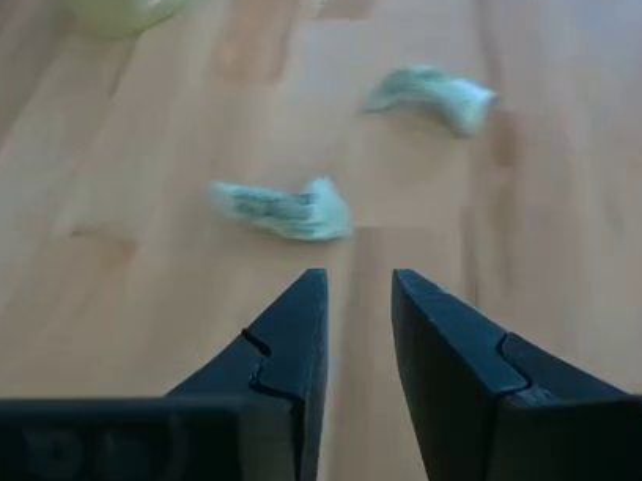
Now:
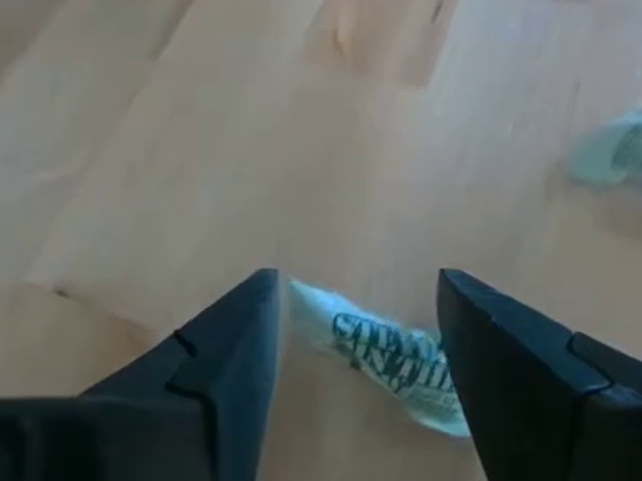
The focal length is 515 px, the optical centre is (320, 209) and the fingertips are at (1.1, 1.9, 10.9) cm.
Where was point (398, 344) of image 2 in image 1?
[268, 198]
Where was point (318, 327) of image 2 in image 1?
[225, 201]
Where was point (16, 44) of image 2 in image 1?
[18, 103]
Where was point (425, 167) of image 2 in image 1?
[285, 122]
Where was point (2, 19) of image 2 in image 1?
[5, 90]
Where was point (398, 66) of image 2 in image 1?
[264, 74]
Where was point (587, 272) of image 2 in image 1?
[377, 154]
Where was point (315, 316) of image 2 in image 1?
[223, 196]
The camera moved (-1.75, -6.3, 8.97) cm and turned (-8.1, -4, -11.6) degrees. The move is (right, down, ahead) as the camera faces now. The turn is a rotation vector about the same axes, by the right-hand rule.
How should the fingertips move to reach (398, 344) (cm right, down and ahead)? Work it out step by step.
In image 1: (268, 198)
Lens distortion: small
Corrected for the turn = (268, 198) rotated by (8.1, 4, 11.6) degrees = (314, 118)
Parallax in y = 118 - 344 = -226 px
Pixels from centre = 118 - 209 = -91 px
Depth = (focal length * move down - pixels from centre * move ahead) / parallax = (515 * (-6.3) - (-91) * 8.97) / (-226) = (-3244.5 - (-816.27)) / (-226) = -2428.23 / (-226) = 10.7 cm
Right of the camera = (x - centre x) * depth / focal length = (398 - 320) * 10.7 / 515 = 1.6 cm
Down from the camera = (y - centre y) * depth / focal length = (344 - 209) * 10.7 / 515 = 2.8 cm
Offset = (right, down, depth) - fingertips = (1.6, 2.8, 10.7) - (1.1, 1.9, 10.9) = (0.5, 0.9, -0.2) cm
Between the fingers? yes
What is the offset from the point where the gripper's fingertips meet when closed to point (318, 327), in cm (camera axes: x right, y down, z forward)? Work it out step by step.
In image 1: (225, 201)
Lens distortion: small
Corrected for the turn = (225, 201) rotated by (8.1, 4, 11.6) degrees = (271, 113)
Parallax in y = 113 - 327 = -214 px
Pixels from centre = 113 - 209 = -96 px
Depth = (focal length * move down - pixels from centre * move ahead) / parallax = (515 * (-6.3) - (-96) * 8.97) / (-214) = (-3244.5 - (-861.12)) / (-214) = -2383.38 / (-214) = 11.1 cm
Right of the camera = (x - centre x) * depth / focal length = (318 - 320) * 11.1 / 515 = 0.0 cm
Down from the camera = (y - centre y) * depth / focal length = (327 - 209) * 11.1 / 515 = 2.5 cm
Offset = (right, down, depth) - fingertips = (0.0, 2.5, 11.1) - (1.1, 1.9, 10.9) = (-1.1, 0.6, 0.2) cm
Between the fingers? yes
